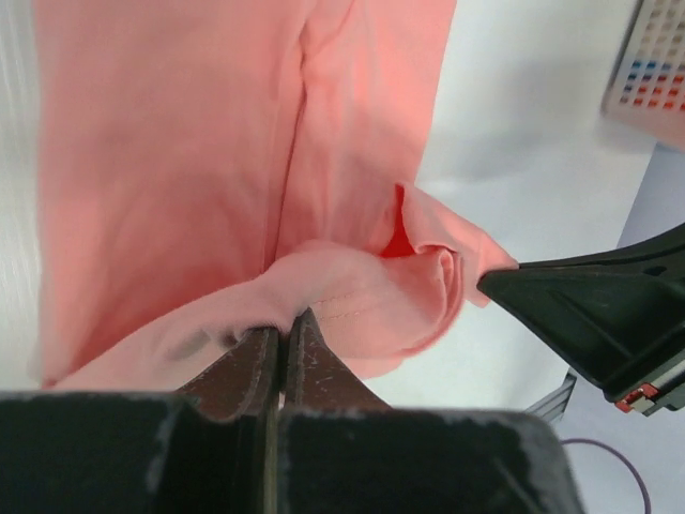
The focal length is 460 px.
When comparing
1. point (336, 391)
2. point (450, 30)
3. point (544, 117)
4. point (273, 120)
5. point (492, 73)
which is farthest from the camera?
point (544, 117)

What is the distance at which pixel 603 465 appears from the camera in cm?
79.1

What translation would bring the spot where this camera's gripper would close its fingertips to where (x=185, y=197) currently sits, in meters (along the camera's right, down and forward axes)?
(-0.059, -0.047, 0.070)

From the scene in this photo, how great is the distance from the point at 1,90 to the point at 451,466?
0.198 m

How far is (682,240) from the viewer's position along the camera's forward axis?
240 millimetres

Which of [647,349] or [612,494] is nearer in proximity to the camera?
[647,349]

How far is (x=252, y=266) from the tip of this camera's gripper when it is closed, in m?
0.108

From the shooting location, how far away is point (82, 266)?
197 millimetres

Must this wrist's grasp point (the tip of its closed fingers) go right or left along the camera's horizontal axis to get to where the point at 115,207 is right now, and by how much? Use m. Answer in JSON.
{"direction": "left", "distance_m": 0.084}

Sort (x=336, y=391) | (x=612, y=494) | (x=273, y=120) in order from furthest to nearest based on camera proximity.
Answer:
(x=612, y=494), (x=273, y=120), (x=336, y=391)

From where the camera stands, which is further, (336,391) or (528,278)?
(528,278)

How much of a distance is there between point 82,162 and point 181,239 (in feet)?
0.188

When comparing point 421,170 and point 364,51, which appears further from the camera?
point 421,170

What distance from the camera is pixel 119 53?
0.589 ft

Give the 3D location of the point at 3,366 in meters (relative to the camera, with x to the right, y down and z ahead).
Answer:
(-0.151, 0.049, 0.194)

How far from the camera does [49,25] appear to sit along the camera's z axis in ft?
0.529

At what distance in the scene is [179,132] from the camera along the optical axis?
20.7 cm

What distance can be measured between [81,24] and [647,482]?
92.1 centimetres

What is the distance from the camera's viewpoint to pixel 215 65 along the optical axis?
0.681 ft

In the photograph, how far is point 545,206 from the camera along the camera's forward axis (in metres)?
0.478

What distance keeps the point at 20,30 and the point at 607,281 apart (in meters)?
0.276

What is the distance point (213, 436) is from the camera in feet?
0.138

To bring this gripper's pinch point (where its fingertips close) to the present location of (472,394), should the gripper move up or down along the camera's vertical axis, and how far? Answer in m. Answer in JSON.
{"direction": "down", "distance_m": 0.140}

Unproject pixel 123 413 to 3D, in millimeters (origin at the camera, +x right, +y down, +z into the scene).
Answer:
(-16, 11, 32)

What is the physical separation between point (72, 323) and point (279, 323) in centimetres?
13.4

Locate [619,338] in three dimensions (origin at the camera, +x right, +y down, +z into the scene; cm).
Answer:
(14.2, 4.2, 24.5)

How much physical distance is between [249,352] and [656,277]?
21.0 cm
